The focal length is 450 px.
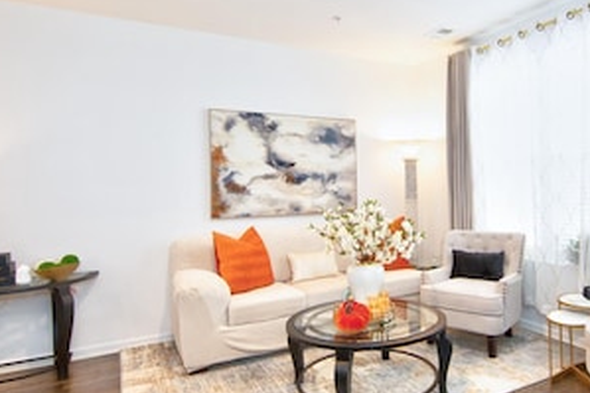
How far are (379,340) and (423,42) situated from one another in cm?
294

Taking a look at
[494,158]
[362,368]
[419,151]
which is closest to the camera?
[362,368]

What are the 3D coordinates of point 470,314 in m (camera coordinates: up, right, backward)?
(-0.89, 1.35, -3.17)

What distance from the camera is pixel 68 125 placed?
12.8 feet

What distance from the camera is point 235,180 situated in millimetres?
4268

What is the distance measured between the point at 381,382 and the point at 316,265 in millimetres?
1320

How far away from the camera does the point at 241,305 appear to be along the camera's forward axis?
3.39m

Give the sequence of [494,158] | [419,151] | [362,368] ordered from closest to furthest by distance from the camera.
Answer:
[362,368] < [494,158] < [419,151]

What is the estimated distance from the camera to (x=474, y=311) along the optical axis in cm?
314

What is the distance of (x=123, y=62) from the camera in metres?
4.00

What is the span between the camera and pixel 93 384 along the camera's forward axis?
11.1 ft

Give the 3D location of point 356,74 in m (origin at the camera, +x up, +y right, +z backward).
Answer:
(1.30, 0.71, -4.66)

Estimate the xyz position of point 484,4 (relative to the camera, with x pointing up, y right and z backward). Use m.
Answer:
(1.51, 1.51, -3.22)

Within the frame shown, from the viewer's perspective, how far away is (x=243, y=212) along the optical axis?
4.29 metres

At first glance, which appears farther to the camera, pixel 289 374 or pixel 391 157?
pixel 391 157

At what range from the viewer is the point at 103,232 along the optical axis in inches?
156

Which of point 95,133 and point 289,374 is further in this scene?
point 95,133

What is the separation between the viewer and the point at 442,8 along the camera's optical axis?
3.33 metres

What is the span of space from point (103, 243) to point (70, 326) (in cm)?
67

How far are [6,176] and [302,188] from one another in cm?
224

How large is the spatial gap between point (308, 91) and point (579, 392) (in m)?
3.41

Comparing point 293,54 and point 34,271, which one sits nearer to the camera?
point 34,271

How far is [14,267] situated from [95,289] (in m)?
0.54
